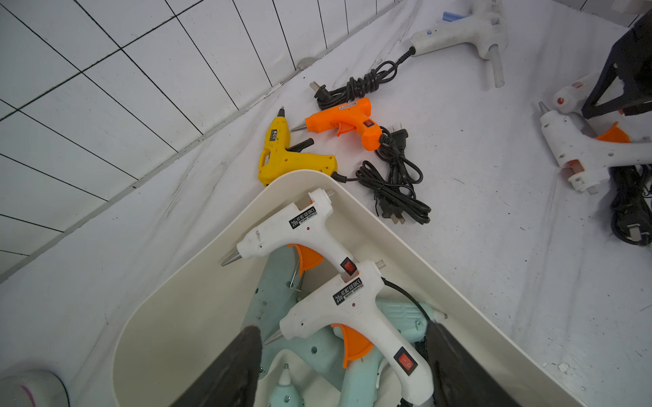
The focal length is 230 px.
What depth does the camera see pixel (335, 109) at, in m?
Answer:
around 0.325 metres
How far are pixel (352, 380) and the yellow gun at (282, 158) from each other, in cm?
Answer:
around 24.3 centimetres
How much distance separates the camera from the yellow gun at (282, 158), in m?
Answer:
around 0.310 metres
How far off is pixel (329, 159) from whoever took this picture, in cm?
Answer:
around 30.3 centimetres
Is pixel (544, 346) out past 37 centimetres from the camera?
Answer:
no
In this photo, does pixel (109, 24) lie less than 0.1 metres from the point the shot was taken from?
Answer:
no
